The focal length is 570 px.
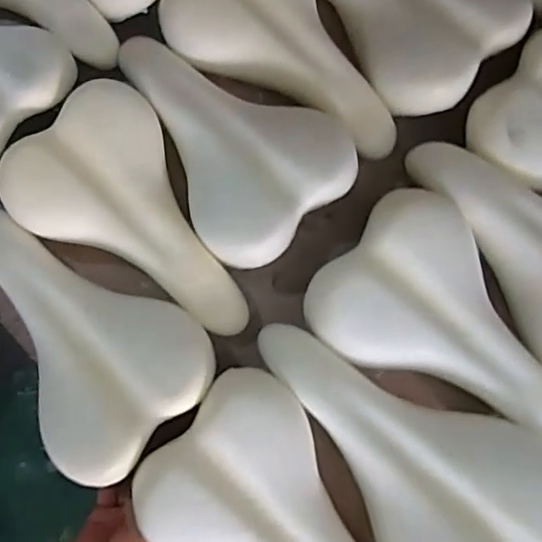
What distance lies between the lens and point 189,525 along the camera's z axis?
1.575 feet

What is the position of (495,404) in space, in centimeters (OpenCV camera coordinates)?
(18.1, 10.6, 53.8)

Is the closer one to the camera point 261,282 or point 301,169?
point 301,169

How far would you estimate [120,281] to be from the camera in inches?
21.42

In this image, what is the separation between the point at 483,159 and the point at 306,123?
16.1 centimetres

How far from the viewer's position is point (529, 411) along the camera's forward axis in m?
0.536

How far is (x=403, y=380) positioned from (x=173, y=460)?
0.219 meters

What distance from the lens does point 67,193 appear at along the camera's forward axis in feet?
1.551

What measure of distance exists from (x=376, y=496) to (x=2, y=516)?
28.66 inches

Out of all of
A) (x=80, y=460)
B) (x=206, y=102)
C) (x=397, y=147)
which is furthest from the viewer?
(x=397, y=147)

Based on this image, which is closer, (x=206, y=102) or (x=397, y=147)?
(x=206, y=102)

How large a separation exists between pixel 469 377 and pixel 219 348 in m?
0.214

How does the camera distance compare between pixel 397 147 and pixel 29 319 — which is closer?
pixel 29 319

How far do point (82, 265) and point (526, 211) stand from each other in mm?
399

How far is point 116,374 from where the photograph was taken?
0.475 meters

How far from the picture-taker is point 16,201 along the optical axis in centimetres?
48.3

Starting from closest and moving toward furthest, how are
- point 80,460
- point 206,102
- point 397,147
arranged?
point 80,460, point 206,102, point 397,147

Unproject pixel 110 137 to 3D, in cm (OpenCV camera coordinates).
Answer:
(-14.3, -11.9, 47.7)

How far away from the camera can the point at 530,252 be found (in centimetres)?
52.8

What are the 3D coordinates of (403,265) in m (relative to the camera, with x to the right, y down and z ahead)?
(0.106, -0.009, 0.507)

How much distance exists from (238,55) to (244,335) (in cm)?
26.7

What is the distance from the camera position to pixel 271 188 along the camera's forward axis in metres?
0.502

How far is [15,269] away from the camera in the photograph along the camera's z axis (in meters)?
0.486
